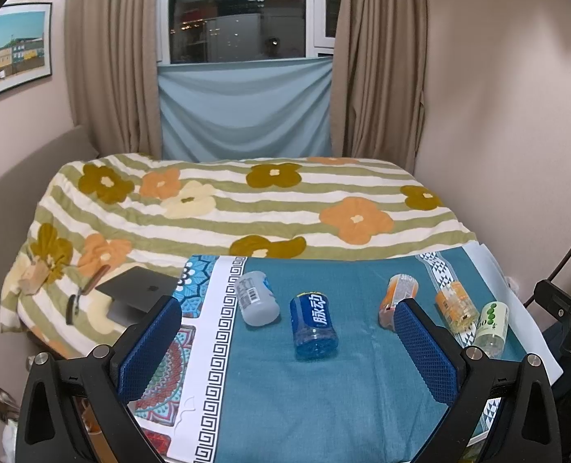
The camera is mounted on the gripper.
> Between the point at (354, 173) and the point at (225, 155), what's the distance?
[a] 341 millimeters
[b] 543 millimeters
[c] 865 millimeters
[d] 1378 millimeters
[c]
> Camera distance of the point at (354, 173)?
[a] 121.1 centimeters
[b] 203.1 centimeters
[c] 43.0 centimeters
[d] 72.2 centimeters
[a]
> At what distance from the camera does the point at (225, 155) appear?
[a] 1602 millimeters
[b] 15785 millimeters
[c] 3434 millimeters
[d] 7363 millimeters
[a]
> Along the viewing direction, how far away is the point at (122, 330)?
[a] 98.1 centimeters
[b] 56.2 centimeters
[b]
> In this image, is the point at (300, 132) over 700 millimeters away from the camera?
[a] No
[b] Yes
[b]
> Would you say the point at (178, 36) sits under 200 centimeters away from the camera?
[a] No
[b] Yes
[b]
